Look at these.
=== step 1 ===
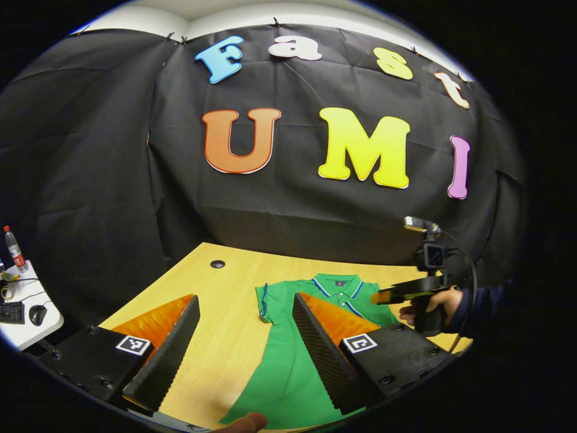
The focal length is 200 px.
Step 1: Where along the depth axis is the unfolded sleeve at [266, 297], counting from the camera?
47.0cm.
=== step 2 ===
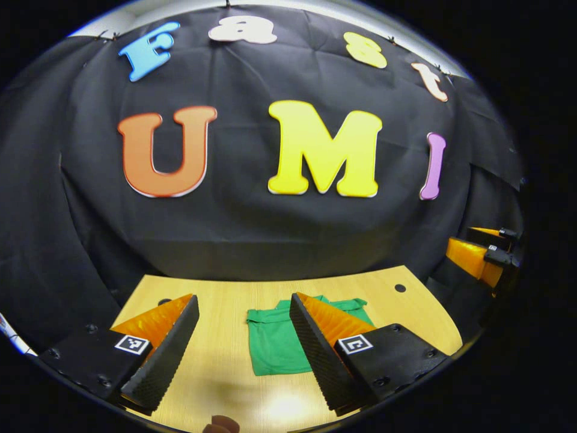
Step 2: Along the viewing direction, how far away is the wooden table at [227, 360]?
30.4cm.
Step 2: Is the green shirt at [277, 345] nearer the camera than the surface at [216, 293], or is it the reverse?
The green shirt at [277, 345].
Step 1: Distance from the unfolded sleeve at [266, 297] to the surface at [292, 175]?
45.6cm.
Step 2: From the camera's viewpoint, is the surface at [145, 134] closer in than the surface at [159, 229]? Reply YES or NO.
YES.
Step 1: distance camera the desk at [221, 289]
48.4cm.
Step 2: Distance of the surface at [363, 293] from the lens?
57.9cm.
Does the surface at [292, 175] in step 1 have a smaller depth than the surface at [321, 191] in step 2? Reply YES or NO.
NO.
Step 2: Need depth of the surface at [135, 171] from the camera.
39.1cm.
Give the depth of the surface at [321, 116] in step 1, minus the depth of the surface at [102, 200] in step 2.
22.7cm.
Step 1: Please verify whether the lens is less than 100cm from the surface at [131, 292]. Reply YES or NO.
YES.
